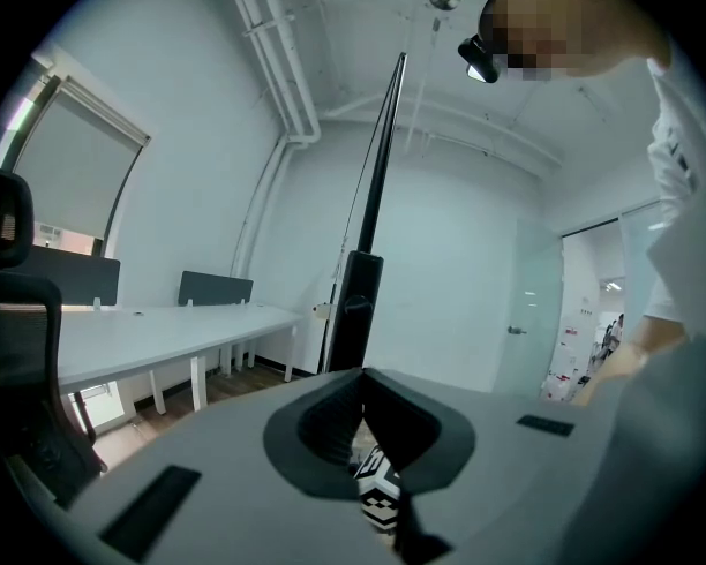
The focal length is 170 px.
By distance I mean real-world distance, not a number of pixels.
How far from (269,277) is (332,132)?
2186 millimetres

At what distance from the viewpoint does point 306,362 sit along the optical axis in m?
1.858

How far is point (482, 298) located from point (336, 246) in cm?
180.2

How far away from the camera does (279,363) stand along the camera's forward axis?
1.897 meters

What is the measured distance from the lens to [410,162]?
1904 millimetres

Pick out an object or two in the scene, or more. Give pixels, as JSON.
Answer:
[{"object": "stand post", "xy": [353, 310]}]

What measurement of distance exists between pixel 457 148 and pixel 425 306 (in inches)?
90.13

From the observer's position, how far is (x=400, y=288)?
182.4 cm

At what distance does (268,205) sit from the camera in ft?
5.943

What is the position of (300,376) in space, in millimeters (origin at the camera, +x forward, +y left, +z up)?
(1862, 620, -1103)

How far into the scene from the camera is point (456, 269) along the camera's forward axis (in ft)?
5.852

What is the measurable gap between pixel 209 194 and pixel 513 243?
3308mm

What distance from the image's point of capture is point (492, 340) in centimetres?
169.0

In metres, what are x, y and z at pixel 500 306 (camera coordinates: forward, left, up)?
(1.706, -1.771, -0.289)

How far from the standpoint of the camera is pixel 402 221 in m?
1.865
